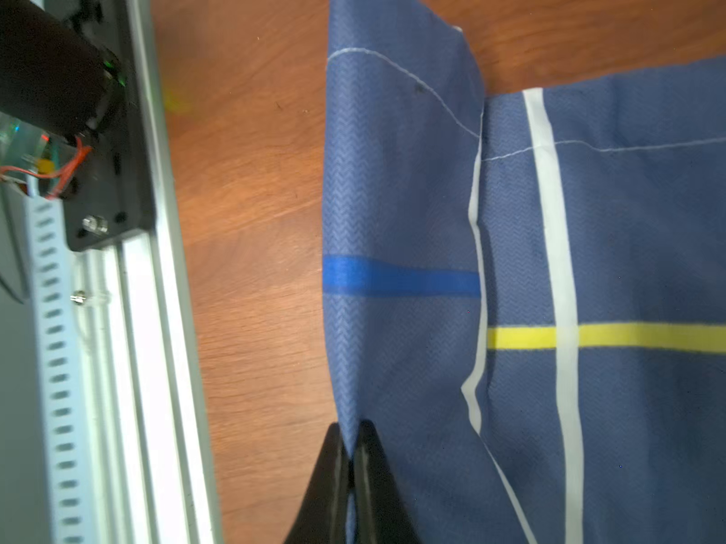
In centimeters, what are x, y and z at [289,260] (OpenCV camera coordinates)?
(-4.1, -0.6, 16.9)

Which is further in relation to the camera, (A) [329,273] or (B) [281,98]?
(B) [281,98]

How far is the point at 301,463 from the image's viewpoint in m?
0.163

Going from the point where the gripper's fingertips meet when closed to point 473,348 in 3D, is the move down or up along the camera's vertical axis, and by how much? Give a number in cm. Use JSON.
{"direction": "up", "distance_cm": 1.9}

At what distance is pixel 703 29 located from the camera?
12.4 cm

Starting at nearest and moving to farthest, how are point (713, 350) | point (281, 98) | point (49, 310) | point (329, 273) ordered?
point (329, 273) < point (713, 350) < point (281, 98) < point (49, 310)

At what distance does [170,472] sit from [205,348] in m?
0.072

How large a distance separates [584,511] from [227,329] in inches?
7.42

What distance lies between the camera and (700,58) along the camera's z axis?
0.404 feet

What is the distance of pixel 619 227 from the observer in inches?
5.02

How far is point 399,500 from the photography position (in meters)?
0.064

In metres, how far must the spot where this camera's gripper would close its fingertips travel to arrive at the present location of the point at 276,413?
0.089

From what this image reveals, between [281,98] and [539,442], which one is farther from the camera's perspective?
[281,98]

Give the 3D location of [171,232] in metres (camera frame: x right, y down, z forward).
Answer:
(-0.120, -0.023, 0.189)

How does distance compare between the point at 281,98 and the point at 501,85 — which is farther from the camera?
the point at 281,98

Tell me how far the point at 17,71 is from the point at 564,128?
10.78 inches

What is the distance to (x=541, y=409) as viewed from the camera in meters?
0.133

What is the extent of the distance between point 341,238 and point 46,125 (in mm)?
226

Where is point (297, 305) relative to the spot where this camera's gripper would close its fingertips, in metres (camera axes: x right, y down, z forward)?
(-0.035, -0.033, 0.071)

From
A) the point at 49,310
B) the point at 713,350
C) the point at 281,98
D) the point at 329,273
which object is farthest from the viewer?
the point at 49,310

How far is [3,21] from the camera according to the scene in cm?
14.6

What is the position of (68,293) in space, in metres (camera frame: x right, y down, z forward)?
(-0.201, 0.013, 0.204)

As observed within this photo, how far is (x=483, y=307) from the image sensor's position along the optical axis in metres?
0.137

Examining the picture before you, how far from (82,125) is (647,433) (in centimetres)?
33.2

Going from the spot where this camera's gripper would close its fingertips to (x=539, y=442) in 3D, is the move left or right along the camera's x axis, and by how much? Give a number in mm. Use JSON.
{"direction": "right", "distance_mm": 77}

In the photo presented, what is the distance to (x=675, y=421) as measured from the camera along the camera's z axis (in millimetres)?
122

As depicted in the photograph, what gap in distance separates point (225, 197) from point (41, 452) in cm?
20.6
